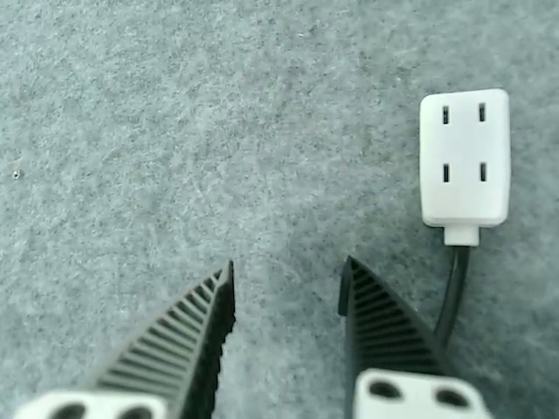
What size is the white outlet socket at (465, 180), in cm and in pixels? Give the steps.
Real size ≈ 5.6 cm
Edges: (465, 92), (465, 245)
Size in the image = 245 - 92 = 153 px
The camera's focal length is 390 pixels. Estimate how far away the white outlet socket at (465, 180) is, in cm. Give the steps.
Depth = focal length * real size / size in the image = 390 * 5.6 / 153 = 14.3 cm
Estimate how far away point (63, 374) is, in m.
0.179
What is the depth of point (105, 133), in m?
0.216
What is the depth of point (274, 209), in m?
0.177
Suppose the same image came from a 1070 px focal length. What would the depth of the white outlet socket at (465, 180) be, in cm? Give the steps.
Depth = focal length * real size / size in the image = 1070 * 5.6 / 153 = 39.2 cm
